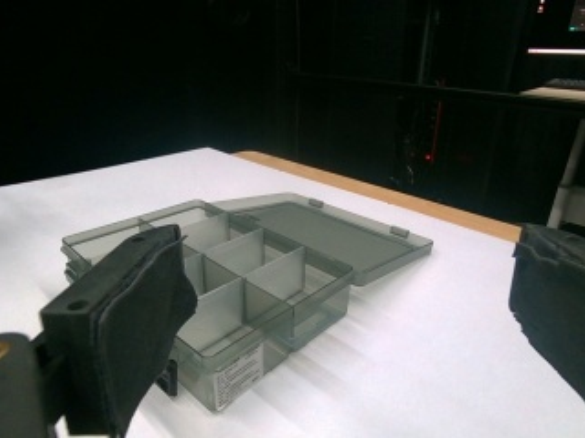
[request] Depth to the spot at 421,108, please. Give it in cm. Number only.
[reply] 186.4
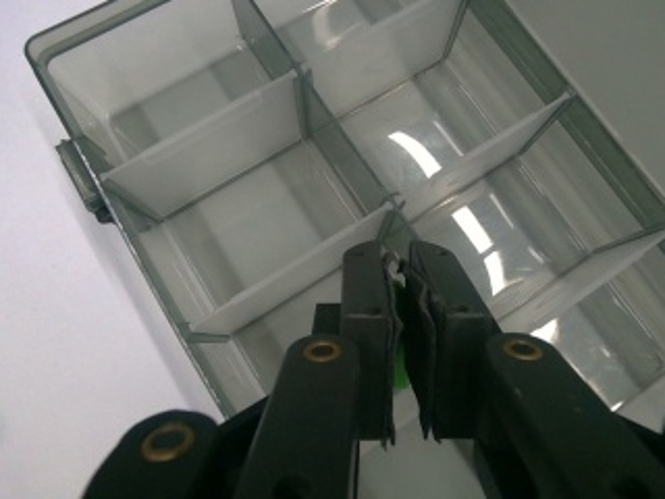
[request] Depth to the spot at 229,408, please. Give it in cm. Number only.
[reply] 13.3
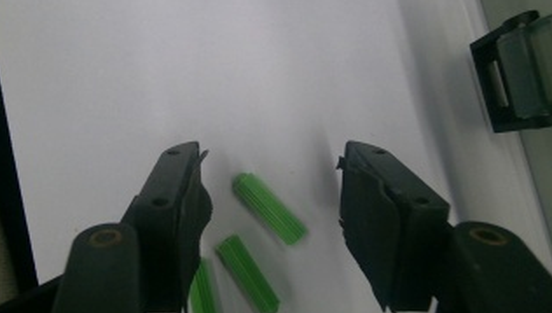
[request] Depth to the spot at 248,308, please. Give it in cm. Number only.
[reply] 11.6
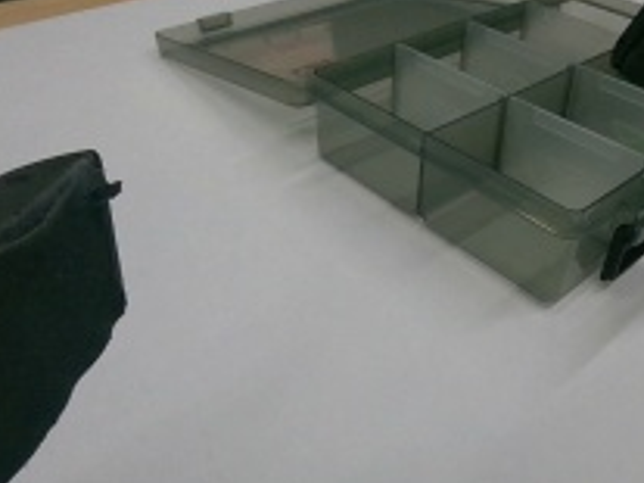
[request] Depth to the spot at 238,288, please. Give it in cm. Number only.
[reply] 23.9
